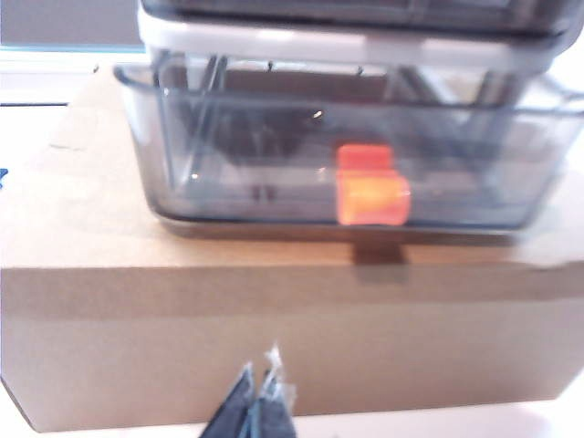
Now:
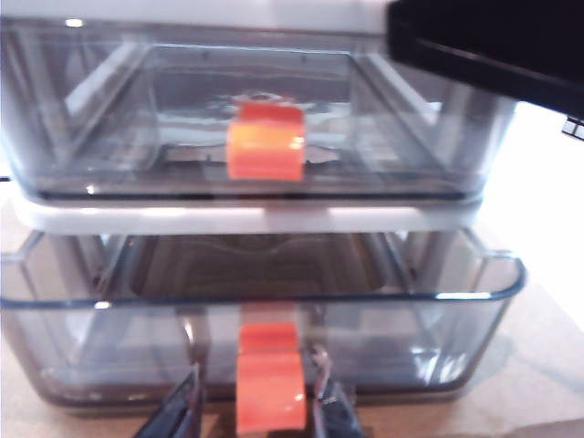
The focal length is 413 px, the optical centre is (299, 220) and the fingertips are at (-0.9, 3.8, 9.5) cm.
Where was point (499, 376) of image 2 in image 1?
[550, 233]
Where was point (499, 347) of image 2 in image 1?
[549, 215]
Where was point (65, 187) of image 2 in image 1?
[195, 3]
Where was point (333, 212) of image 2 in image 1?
[426, 45]
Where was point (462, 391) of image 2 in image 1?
[518, 239]
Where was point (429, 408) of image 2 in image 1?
[490, 249]
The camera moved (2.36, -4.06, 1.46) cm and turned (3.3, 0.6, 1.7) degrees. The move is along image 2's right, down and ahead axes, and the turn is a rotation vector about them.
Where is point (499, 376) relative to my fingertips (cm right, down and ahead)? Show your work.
Same point in image 1: (550, 233)
Lens distortion: small
Corrected for the turn = (550, 233) rotated by (-3.3, -0.6, -1.7) degrees = (545, 249)
Parallax in y = 249 - 376 = -127 px
Pixels from centre = 249 - 220 = 29 px
Depth = (focal length * move down - pixels from centre * move ahead) / parallax = (413 * (-4.06) - 29 * 1.46) / (-127) = (-1676.78 - 42.34) / (-127) = -1719.12 / (-127) = 13.5 cm
Right of the camera = (x - centre x) * depth / focal length = (499 - 299) * 13.5 / 413 = 6.5 cm
Down from the camera = (y - centre y) * depth / focal length = (376 - 220) * 13.5 / 413 = 5.1 cm
From the fingertips = (right, down, depth) - fingertips = (6.5, 5.1, 13.5) - (-0.9, 3.8, 9.5) = (7.4, 1.3, 4.0) cm
Between the fingers? no
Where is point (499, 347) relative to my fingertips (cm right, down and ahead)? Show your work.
Same point in image 1: (549, 215)
Lens distortion: small
Corrected for the turn = (549, 215) rotated by (-3.3, -0.6, -1.7) degrees = (543, 231)
Parallax in y = 231 - 347 = -116 px
Pixels from centre = 231 - 220 = 11 px
Depth = (focal length * move down - pixels from centre * move ahead) / parallax = (413 * (-4.06) - 11 * 1.46) / (-116) = (-1676.78 - 16.06) / (-116) = -1692.84 / (-116) = 14.6 cm
Right of the camera = (x - centre x) * depth / focal length = (499 - 299) * 14.6 / 413 = 7.1 cm
Down from the camera = (y - centre y) * depth / focal length = (347 - 220) * 14.6 / 413 = 4.5 cm
From the fingertips = (right, down, depth) - fingertips = (7.1, 4.5, 14.6) - (-0.9, 3.8, 9.5) = (8.0, 0.7, 5.1) cm
Between the fingers? no
